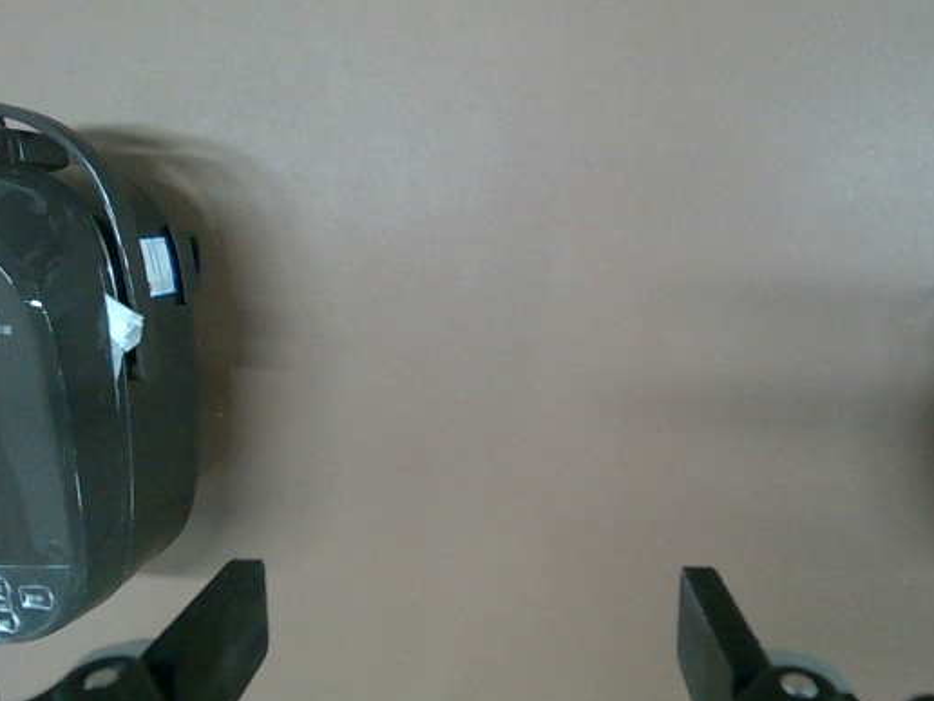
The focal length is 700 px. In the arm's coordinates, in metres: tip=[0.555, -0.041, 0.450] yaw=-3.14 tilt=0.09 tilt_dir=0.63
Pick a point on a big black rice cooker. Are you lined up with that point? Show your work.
Big black rice cooker: pixel (42, 384)
Spot straight below the gripper: (544, 336)
Gap right in the image: about -0.319 m
Gap up in the image: about -0.003 m
Image right, in the arm's axes = (cos(yaw), sin(yaw)) = (cos(-3.14), sin(-3.14)) = (-1.000, -0.002)
Image up, in the arm's axes = (-sin(yaw), cos(yaw)) = (0.002, -1.000)
Move = gap right * image right + gap up * image up = -0.319 * (-1.000, -0.002) + (-0.003) * (0.002, -1.000) = (0.319, 0.004) m
New position = tip + move = (0.555, -0.041) + (0.319, 0.004) = (0.874, -0.037) m
Length of the move = sqrt(0.319^2 + 0.004^2) = 0.319 m
Lined up (within 0.02 m)? 0.319 >= 0.02, so no
